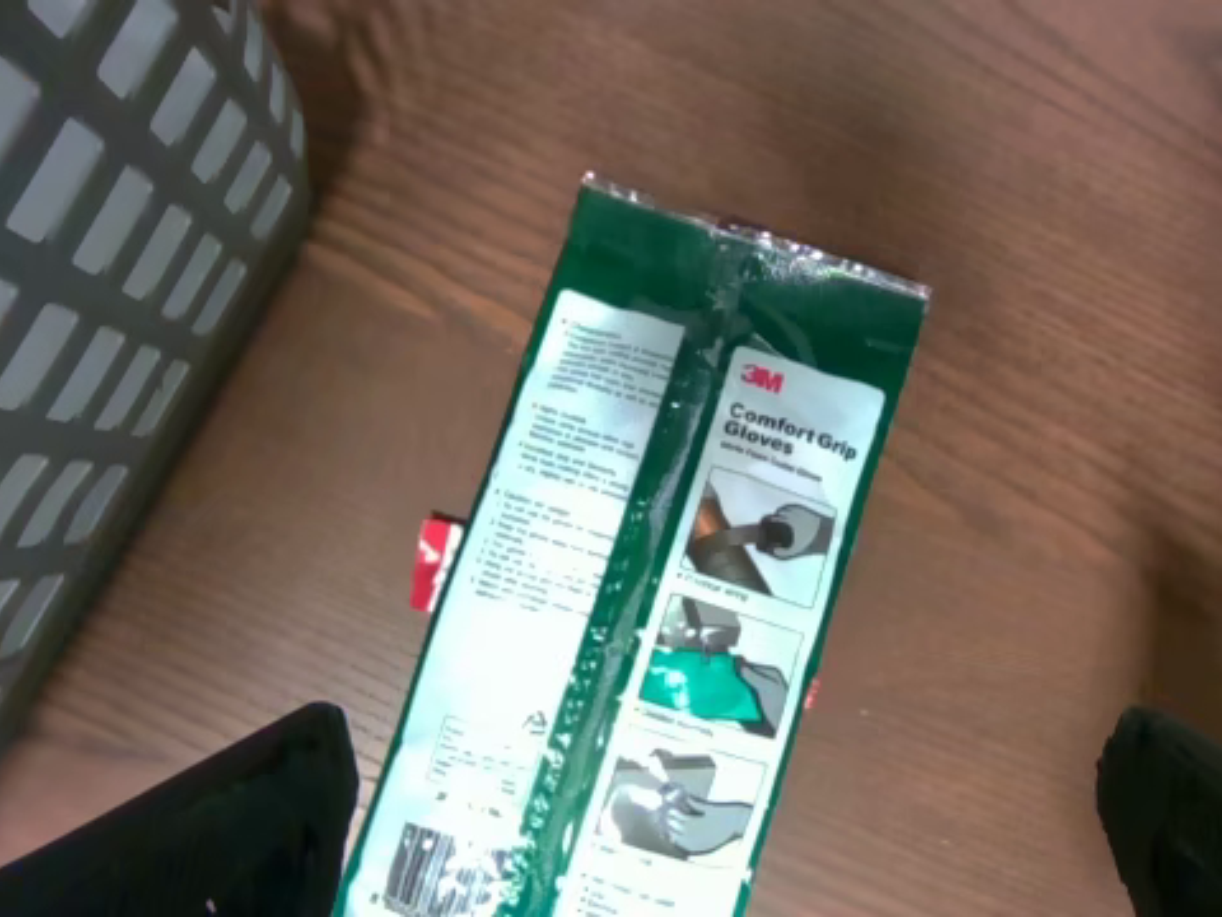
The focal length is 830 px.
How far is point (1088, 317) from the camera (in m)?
0.354
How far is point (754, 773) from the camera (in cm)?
29.1
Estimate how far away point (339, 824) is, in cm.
9.6
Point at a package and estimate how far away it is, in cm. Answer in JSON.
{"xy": [581, 778], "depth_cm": 28.5}
